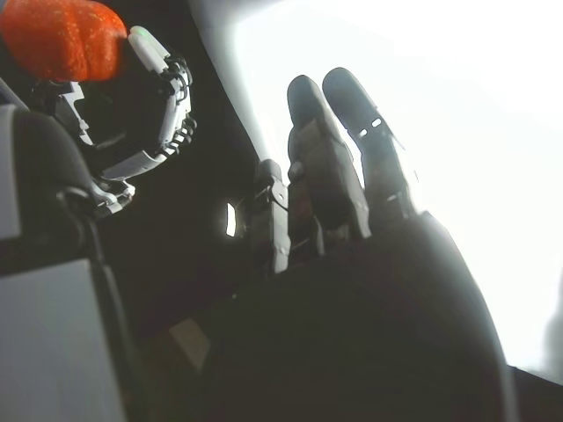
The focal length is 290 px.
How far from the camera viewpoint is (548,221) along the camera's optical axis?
368mm

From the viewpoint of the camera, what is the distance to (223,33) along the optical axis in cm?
52.6

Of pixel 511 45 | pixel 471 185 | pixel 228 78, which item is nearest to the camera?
pixel 511 45

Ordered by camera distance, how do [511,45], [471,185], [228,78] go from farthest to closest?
[228,78], [471,185], [511,45]

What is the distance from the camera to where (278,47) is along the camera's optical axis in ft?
1.543

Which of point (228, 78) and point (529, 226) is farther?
point (228, 78)

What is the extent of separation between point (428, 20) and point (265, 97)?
310 millimetres

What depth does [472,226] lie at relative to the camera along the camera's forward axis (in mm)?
439

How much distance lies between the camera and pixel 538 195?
0.359 m

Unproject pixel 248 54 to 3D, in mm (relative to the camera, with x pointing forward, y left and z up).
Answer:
(517, 94, 305)

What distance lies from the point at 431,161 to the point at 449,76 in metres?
0.114

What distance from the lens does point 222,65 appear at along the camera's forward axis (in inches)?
22.73

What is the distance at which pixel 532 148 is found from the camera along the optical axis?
0.336m

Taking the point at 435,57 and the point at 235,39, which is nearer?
the point at 435,57

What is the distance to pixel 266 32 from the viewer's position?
46.7cm

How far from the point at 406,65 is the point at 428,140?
0.103 m

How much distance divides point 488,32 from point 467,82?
0.173 feet

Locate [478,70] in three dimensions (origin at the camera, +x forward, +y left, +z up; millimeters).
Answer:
(328, -202, 176)

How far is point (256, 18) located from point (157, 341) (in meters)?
1.247

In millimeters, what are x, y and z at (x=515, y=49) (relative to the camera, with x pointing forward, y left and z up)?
(297, -224, 183)

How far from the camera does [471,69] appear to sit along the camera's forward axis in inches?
13.03

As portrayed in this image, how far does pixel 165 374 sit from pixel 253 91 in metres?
1.109

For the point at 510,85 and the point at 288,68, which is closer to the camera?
the point at 510,85
